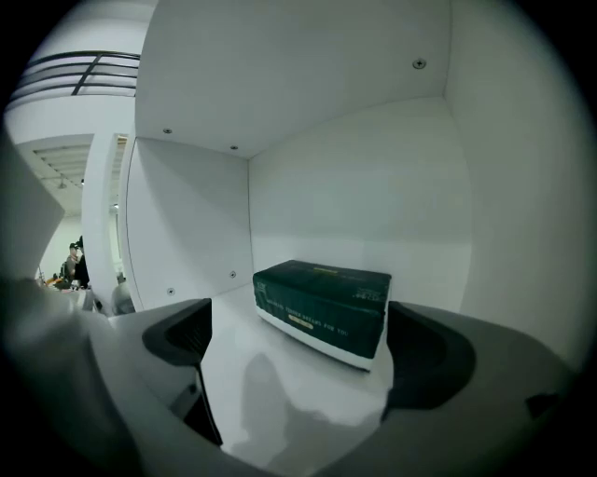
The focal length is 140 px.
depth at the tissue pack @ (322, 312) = 11.4 cm
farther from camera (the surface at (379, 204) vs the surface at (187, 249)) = The surface at (187, 249)
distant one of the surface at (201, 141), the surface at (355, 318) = The surface at (201, 141)
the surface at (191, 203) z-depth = 21.2 cm
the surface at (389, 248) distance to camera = 14.7 cm
